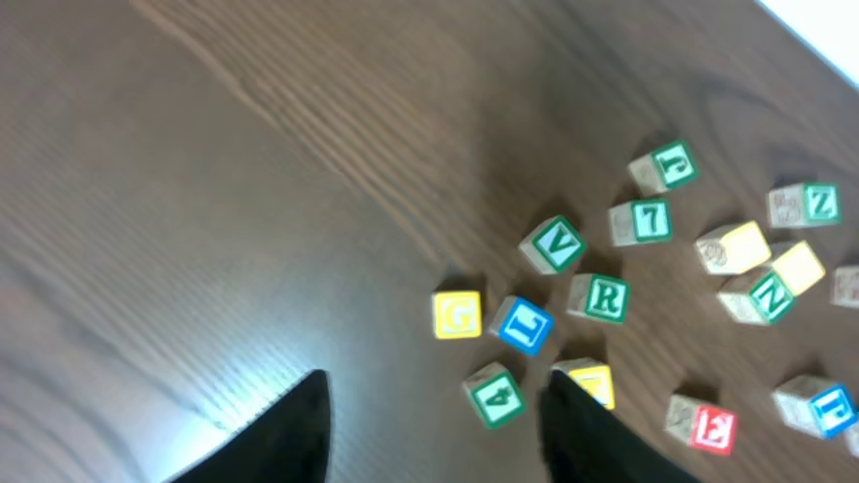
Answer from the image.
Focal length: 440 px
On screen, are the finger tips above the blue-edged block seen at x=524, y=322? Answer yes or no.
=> No.
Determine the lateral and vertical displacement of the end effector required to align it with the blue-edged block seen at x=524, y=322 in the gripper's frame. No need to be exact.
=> The gripper should go 6 centimeters right and 11 centimeters down.
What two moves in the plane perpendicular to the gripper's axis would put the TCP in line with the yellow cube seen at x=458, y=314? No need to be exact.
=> Aligning the claw with the yellow cube seen at x=458, y=314 in the gripper frame takes 2 centimeters right and 10 centimeters down.
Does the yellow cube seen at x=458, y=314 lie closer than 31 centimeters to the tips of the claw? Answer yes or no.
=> Yes
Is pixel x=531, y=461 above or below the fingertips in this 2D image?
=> Pixel x=531, y=461 appears below the fingertips in the 2D image.
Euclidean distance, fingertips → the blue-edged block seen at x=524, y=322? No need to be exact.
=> Looks like 21 centimeters.
